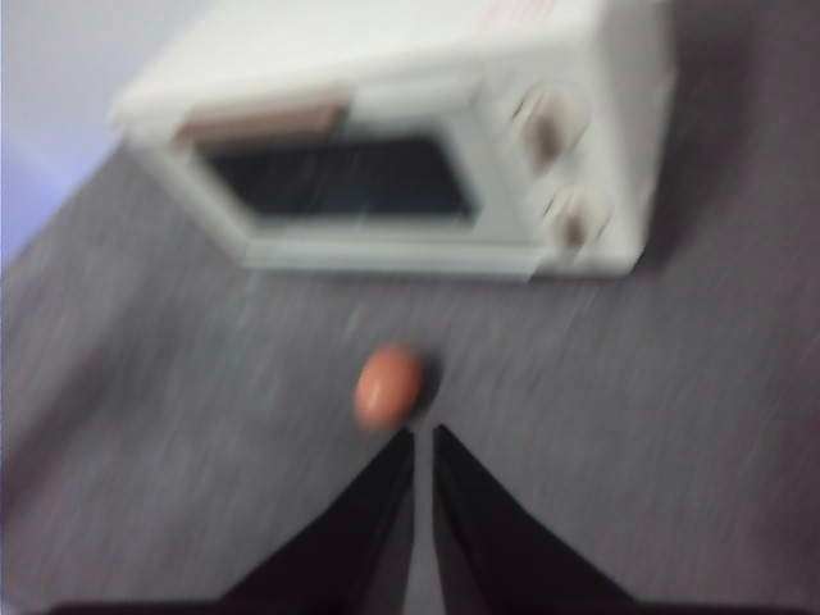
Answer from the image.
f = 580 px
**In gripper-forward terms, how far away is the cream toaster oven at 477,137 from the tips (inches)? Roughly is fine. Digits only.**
10

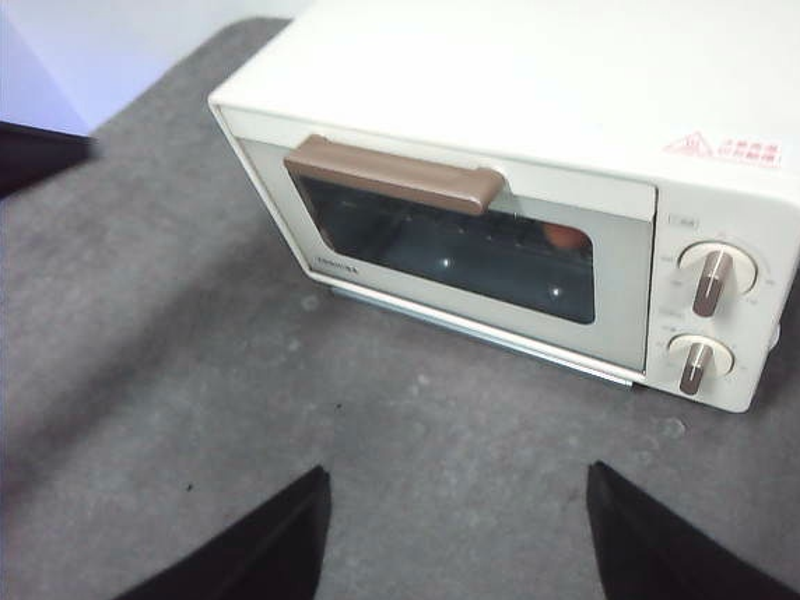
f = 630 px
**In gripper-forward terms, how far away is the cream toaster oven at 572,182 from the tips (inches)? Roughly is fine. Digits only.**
9

